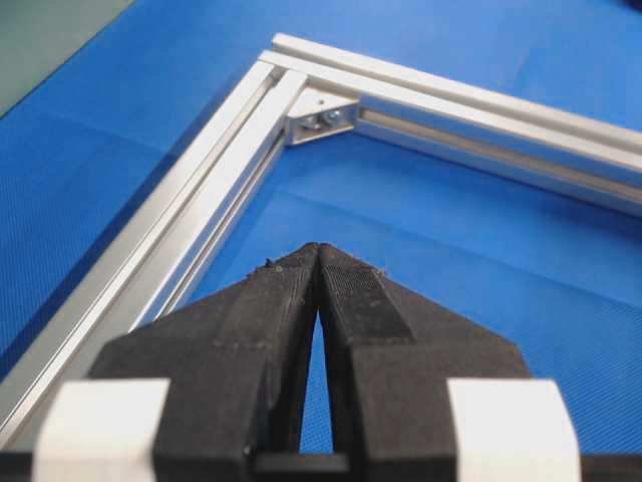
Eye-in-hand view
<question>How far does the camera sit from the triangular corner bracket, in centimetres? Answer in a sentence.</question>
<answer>In this image, the depth of the triangular corner bracket is roughly 32.4 cm.</answer>
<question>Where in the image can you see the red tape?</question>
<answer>I don't see the red tape anywhere in the frame.</answer>
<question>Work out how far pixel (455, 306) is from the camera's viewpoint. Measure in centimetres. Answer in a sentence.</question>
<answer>Relative to the camera, pixel (455, 306) sits at a depth of 26.9 cm.</answer>
